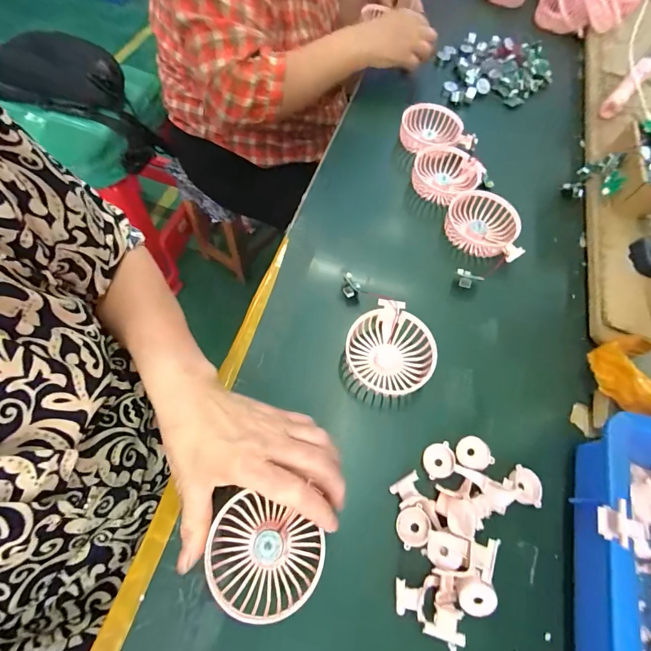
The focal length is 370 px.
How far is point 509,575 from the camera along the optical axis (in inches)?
12.13

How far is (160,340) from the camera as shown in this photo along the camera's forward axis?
0.314m

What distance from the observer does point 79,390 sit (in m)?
0.270

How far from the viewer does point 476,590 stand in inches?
11.07

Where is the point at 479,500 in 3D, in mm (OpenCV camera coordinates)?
(137, 156, 321)

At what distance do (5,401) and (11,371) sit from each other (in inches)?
0.86

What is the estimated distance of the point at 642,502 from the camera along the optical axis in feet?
0.860

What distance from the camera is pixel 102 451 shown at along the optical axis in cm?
31.9

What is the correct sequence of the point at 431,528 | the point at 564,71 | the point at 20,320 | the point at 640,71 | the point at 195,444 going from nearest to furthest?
the point at 20,320 < the point at 195,444 < the point at 431,528 < the point at 640,71 < the point at 564,71

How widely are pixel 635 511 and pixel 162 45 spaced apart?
2.888ft

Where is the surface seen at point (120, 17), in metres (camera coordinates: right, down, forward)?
(-1.052, -1.594, 1.917)

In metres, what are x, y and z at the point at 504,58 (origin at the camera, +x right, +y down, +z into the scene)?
(0.310, -0.459, 0.618)

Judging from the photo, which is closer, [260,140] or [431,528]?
[431,528]

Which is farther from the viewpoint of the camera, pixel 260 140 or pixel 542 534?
pixel 260 140

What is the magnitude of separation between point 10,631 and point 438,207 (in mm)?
627

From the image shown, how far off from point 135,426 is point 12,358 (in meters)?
0.155

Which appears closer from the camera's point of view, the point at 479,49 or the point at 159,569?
the point at 159,569

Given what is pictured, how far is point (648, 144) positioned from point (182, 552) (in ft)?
2.333

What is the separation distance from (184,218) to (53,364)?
3.315 feet

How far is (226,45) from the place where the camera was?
519 mm

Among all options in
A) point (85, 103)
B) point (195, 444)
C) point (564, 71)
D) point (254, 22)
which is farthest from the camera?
point (85, 103)

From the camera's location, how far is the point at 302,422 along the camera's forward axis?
0.309 meters

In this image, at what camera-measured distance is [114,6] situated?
1.845m
